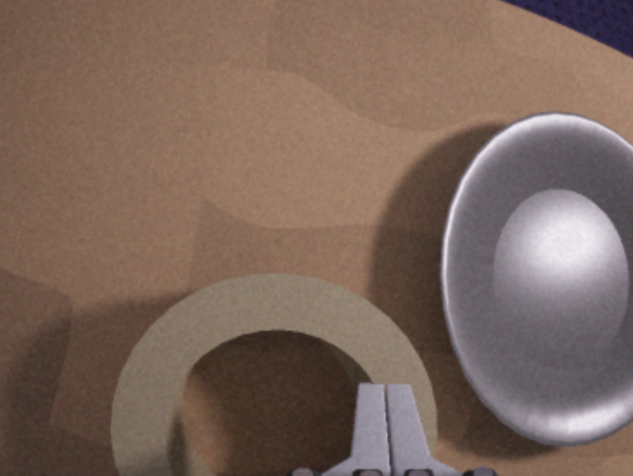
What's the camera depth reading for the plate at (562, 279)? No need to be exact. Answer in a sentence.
The camera is 0.22 m from the plate at (562, 279).
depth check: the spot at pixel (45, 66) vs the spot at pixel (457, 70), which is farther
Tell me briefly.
The spot at pixel (457, 70).
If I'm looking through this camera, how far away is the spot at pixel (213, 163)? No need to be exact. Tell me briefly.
0.21 m or so.
